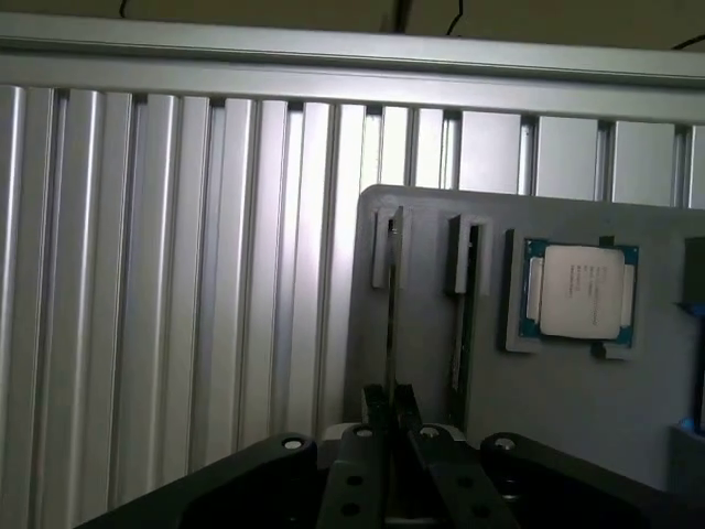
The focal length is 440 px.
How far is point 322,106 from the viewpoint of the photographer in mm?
220

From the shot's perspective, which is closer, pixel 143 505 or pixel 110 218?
pixel 143 505

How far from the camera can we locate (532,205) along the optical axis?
212 mm

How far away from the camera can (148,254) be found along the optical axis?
0.219 meters

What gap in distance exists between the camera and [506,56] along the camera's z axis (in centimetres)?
21.8

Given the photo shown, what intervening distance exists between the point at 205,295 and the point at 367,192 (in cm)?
9.7

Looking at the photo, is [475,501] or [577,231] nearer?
[475,501]

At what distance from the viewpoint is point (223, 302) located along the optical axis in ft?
0.716

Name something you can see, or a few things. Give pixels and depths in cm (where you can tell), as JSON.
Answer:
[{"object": "matt grey tray", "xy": [552, 430], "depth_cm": 21.1}, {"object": "counter", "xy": [166, 287], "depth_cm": 21.9}, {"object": "square processor", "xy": [577, 290], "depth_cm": 19.8}, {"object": "ram", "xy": [388, 320]}]

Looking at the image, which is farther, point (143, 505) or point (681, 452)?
point (681, 452)

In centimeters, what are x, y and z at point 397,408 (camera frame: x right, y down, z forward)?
(1.4, 4.2, 13.2)

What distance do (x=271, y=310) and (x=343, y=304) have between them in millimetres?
36

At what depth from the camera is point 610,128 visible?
22.1cm

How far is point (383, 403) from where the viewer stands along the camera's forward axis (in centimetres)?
13.4

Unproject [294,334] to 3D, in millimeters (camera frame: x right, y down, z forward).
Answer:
(-29, 33, 218)

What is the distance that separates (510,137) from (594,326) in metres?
0.101

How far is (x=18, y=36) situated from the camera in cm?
21.9

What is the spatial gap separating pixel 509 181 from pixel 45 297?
244 mm
